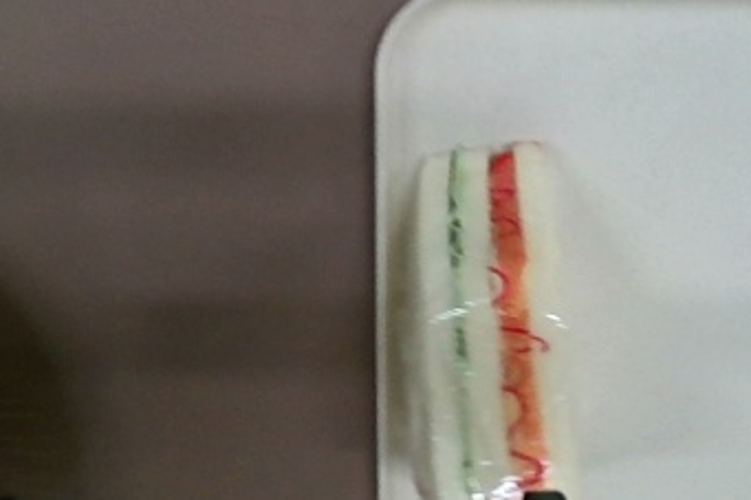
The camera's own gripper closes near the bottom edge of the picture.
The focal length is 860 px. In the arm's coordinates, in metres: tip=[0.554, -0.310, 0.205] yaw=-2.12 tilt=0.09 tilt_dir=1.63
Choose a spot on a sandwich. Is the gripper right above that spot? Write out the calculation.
Sandwich: at (487, 331)
Going straight down, the gripper lands at: (387, 244)
Offset right in the image ≈ 0.039 m
Offset up in the image ≈ -0.016 m
Image right, in the arm's axes = (cos(yaw), sin(yaw)) = (cos(-2.12), sin(-2.12)) = (-0.522, -0.853)
Image up, in the arm's axes = (-sin(yaw), cos(yaw)) = (0.853, -0.522)
Move = offset right × image right + offset up × image up = 0.039 × (-0.522, -0.853) + (-0.016) × (0.853, -0.522) = (-0.034, -0.025) m
Goal = tip + move = (0.554, -0.310) + (-0.034, -0.025) = (0.520, -0.335) m
Distance to move = √((-0.034)² + (-0.025)²) = 0.042 m
Lined up (within 0.02 m)? 0.042 ≥ 0.02, so no
